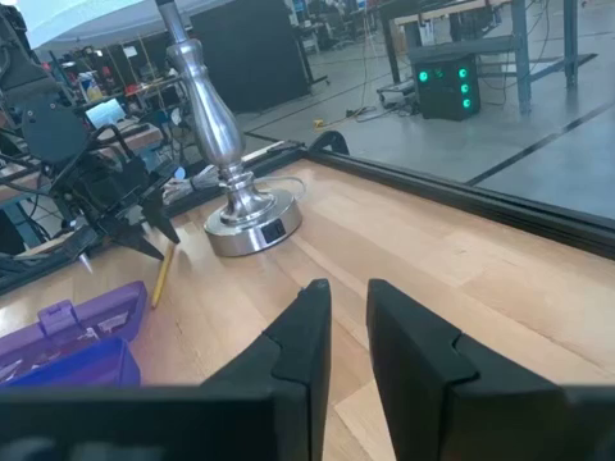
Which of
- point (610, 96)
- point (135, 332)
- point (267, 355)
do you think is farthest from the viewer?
point (610, 96)

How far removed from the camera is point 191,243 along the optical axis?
0.591 meters

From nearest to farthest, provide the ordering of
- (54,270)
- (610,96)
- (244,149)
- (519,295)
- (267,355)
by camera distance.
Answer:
(267,355) < (519,295) < (244,149) < (54,270) < (610,96)

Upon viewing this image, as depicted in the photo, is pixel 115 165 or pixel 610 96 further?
pixel 610 96

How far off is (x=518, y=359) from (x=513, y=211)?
0.177 m

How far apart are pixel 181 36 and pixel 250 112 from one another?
366.0cm

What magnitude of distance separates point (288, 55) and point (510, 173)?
2508 millimetres

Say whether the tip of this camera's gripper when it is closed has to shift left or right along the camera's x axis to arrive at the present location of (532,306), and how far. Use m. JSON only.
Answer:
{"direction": "right", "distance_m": 0.150}

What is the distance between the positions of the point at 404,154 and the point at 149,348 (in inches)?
100.36

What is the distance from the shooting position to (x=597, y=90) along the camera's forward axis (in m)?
2.690

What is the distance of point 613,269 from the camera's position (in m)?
0.301

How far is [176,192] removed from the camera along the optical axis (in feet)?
2.405

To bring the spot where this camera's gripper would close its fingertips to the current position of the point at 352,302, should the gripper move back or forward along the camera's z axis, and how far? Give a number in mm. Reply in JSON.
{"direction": "forward", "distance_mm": 256}

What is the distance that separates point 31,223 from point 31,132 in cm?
152.7

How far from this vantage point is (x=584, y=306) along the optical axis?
28.0 centimetres

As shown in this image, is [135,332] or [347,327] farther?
[135,332]

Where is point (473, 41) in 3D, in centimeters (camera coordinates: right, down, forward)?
(117.7, -134.0, 288.8)

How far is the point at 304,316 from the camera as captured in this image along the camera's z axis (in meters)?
0.079

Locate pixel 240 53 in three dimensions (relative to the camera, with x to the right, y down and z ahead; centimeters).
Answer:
(-60.4, -159.9, 373.6)

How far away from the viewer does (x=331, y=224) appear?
0.508 meters

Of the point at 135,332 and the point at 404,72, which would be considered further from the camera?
the point at 404,72

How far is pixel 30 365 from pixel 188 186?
0.379 meters

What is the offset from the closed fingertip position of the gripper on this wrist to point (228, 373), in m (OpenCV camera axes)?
(-0.025, 0.003, -0.048)

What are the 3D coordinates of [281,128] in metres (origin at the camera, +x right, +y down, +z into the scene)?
(-0.221, -0.866, 3.530)

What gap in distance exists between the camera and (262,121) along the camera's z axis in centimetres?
378.2

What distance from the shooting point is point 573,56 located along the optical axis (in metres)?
3.143

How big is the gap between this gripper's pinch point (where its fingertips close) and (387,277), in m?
0.281
